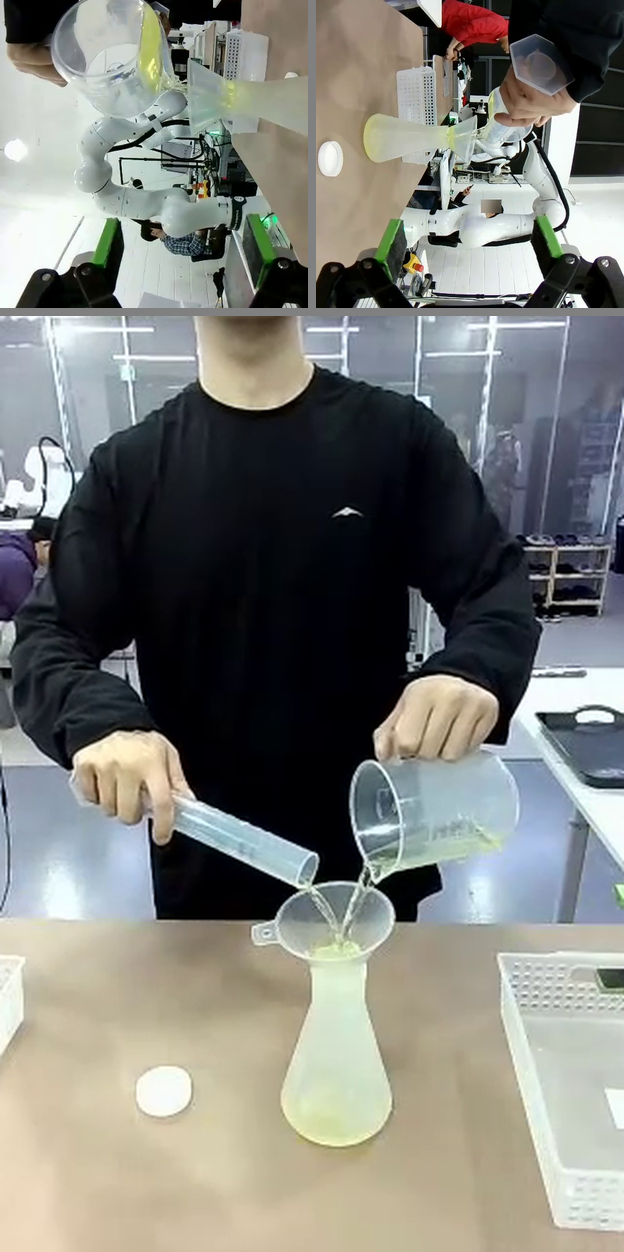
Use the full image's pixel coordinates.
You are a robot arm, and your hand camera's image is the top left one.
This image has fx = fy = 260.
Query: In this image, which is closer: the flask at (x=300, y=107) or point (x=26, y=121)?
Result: The flask at (x=300, y=107).
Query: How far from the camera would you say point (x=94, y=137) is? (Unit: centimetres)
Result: 87.8 centimetres.
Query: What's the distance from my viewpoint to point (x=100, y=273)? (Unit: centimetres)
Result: 9.3 centimetres.
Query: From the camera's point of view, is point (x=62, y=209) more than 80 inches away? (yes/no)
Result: Yes.
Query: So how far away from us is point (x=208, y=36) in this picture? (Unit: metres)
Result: 1.788 metres.
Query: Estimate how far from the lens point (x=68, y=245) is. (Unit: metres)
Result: 3.355 metres.
